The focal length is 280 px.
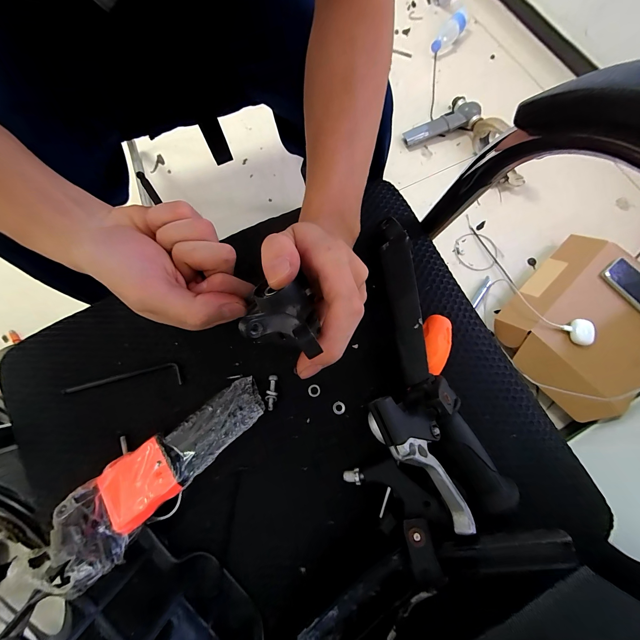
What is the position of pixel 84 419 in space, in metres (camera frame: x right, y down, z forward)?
(-0.224, 0.095, 0.263)

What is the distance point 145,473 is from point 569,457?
0.386 metres

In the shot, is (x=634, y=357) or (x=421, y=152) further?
(x=421, y=152)

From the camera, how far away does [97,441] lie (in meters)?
0.258

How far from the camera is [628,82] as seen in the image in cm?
12.7

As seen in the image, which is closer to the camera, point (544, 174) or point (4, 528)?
point (4, 528)

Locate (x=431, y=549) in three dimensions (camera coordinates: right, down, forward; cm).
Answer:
(8.0, 16.5, 19.9)

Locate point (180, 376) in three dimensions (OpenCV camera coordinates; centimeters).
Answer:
(-13.8, 5.6, 27.4)

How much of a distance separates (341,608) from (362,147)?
37.1 centimetres

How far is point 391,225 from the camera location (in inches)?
10.52

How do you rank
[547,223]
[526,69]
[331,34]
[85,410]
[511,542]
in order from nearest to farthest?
[511,542]
[331,34]
[85,410]
[547,223]
[526,69]

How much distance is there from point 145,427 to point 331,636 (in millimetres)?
227

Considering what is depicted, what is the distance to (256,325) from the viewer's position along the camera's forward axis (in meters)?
0.122

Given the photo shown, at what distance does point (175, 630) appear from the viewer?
0.202 metres

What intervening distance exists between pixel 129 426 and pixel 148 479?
6.6 centimetres

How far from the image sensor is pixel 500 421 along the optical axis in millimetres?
264

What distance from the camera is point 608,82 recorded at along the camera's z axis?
13.4 cm

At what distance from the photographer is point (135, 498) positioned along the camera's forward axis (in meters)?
0.217

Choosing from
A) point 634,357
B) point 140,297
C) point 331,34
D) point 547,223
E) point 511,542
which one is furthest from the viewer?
point 547,223

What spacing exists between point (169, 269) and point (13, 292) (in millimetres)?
967

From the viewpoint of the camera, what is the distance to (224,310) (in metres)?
0.178

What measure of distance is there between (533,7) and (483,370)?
4.843ft

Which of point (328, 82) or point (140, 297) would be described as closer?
point (140, 297)
